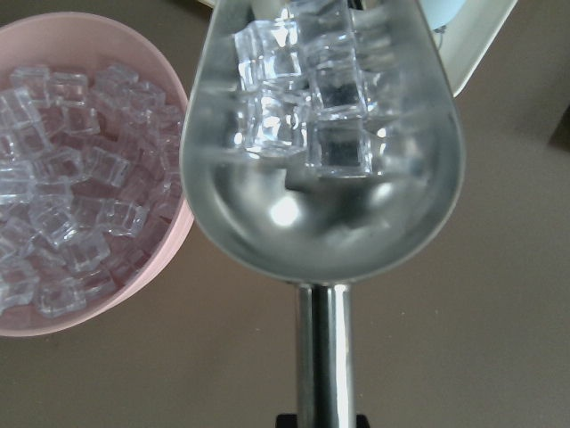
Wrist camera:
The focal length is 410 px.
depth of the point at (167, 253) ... 9.9 in
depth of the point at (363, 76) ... 5.7 in
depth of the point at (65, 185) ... 11.7 in
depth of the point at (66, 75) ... 11.4 in
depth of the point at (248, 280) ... 12.1 in
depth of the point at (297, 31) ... 5.7 in
